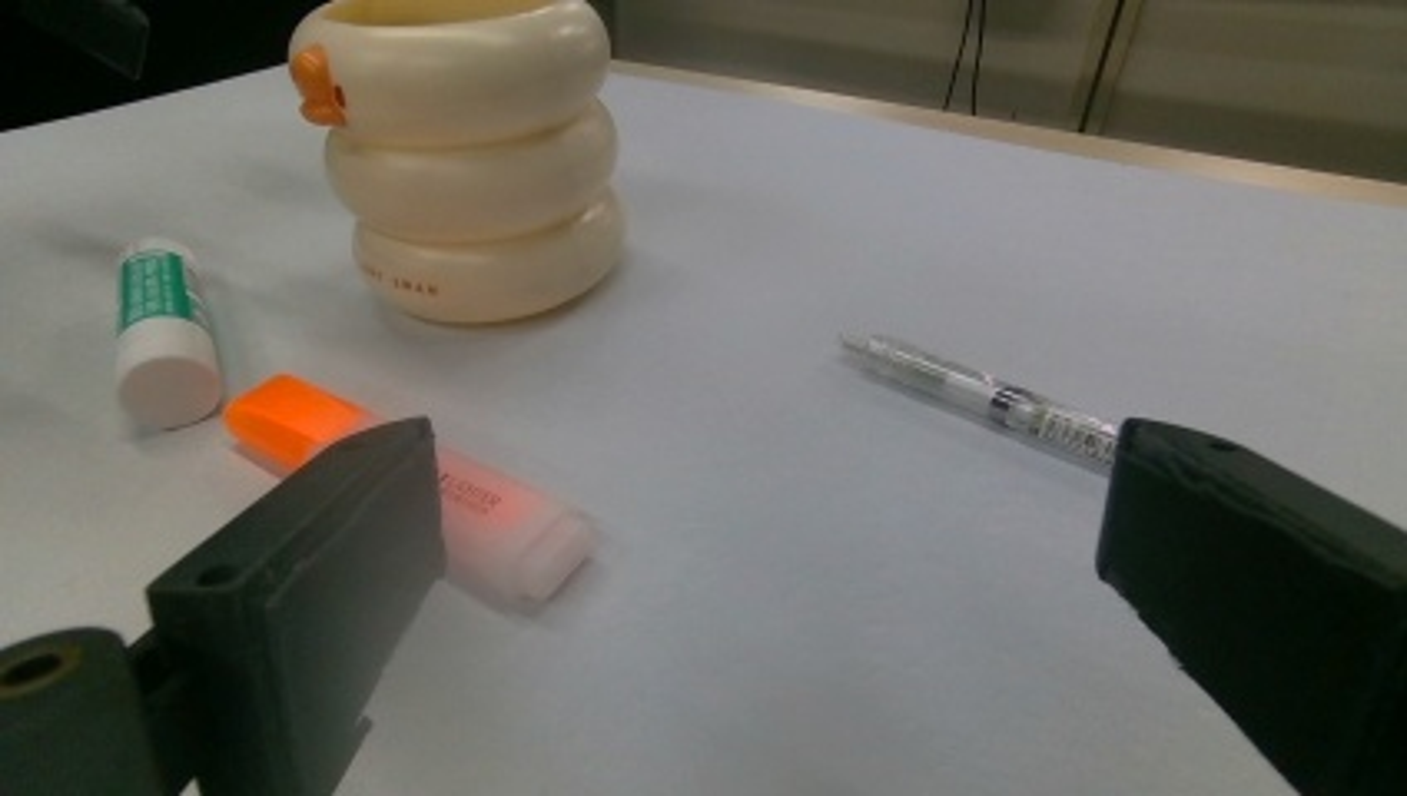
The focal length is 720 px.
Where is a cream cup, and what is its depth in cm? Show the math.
Position in the image: (423, 74)
Edge pixels: (293, 72), (602, 72)
Span in pixels = 602 - 293 = 309 px
True span: about 8.9 cm
Distance from the camera = focal length * true span / span in pixels = 720 * 8.9 / 309 = 20.7 cm
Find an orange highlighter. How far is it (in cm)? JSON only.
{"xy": [519, 538], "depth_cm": 16.5}
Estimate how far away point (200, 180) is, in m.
0.38
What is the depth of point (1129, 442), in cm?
8.2
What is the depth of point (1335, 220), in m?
0.31
